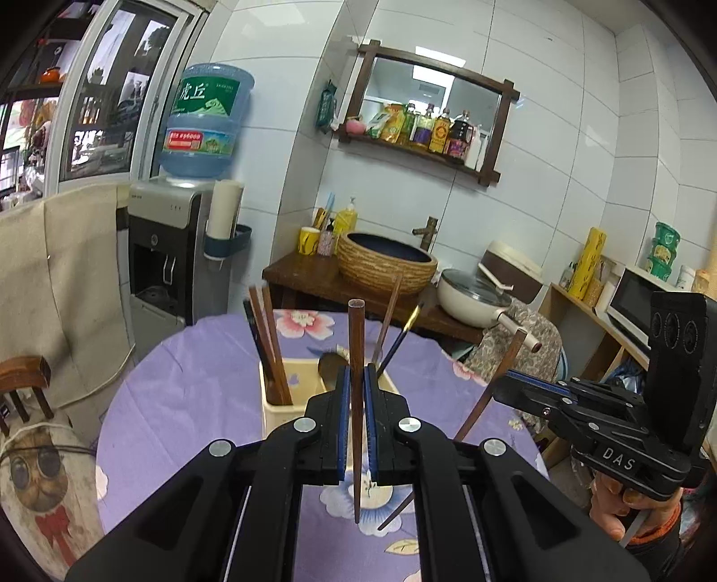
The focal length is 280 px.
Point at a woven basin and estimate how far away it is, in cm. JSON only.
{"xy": [385, 264], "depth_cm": 87.0}
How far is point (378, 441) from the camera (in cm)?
7.3
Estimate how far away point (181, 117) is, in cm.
55.1
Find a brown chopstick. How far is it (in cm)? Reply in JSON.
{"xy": [356, 340], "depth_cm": 12.1}
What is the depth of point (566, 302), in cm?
119.7
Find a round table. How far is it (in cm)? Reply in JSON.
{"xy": [188, 394], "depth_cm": 35.7}
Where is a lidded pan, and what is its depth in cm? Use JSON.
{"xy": [474, 295], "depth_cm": 83.8}
